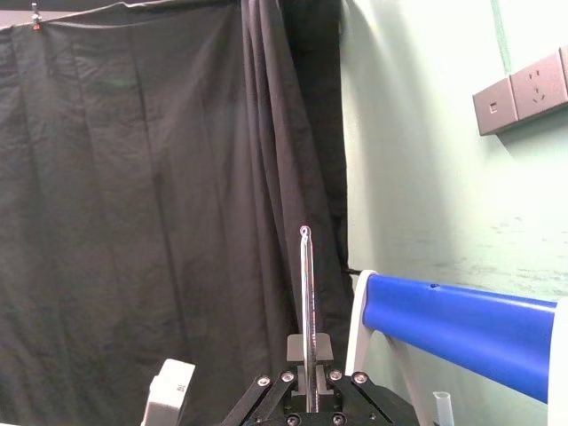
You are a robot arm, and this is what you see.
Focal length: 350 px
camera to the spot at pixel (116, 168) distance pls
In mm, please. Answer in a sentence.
Relative to the camera, the spot at pixel (116, 168) sits at a depth of 1140 mm.
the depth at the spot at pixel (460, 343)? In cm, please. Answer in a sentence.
From the viewpoint of this photo, the spot at pixel (460, 343) is 31.8 cm away.
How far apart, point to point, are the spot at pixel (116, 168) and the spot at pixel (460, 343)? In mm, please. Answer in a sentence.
In the real scene, the spot at pixel (116, 168) and the spot at pixel (460, 343) are separated by 1127 mm, point to point.
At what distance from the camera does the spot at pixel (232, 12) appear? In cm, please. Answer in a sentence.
The distance from the camera to the spot at pixel (232, 12) is 119.8 cm.
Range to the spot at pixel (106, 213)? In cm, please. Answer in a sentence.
Relative to the camera, the spot at pixel (106, 213) sits at a depth of 113.4 cm.
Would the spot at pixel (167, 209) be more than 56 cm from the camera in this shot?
yep
